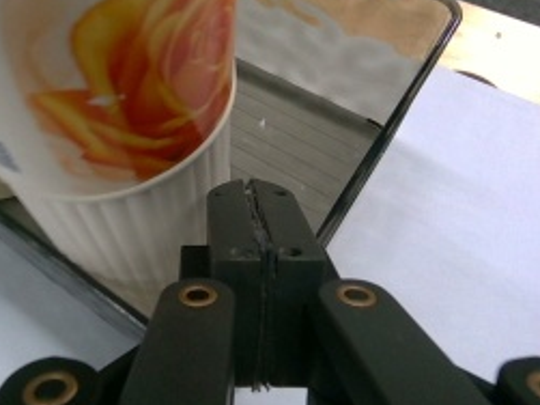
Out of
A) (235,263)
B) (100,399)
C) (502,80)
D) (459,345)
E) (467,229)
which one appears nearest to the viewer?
(100,399)

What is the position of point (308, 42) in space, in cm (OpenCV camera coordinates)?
(1.7, -7.5, 22.0)

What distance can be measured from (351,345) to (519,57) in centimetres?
29.0

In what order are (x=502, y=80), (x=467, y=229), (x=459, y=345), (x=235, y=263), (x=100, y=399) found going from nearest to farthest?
(x=100, y=399)
(x=235, y=263)
(x=459, y=345)
(x=467, y=229)
(x=502, y=80)

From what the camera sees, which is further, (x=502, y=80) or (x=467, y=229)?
(x=502, y=80)

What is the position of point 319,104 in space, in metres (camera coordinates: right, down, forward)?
(0.024, -0.050, 0.242)

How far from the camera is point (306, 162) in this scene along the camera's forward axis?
226 mm

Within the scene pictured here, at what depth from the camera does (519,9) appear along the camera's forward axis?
1.27 m

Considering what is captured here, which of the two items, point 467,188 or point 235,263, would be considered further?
point 467,188

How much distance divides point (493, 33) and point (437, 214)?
0.504 ft

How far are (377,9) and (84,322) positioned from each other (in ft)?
0.56

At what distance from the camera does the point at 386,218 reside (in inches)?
8.51

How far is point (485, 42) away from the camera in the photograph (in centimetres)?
30.2

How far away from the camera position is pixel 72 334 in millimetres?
178

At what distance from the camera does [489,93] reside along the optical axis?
25.5 cm

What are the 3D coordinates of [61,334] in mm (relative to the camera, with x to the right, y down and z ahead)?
(-83, 53, 178)

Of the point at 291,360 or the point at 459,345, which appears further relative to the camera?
the point at 459,345

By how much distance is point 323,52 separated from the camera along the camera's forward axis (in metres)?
0.22

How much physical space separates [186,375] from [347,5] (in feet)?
0.58

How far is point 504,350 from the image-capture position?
19.3 cm

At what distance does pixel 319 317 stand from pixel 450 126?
19.6cm

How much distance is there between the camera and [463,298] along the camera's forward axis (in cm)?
20.2

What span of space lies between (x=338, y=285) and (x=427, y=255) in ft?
0.47
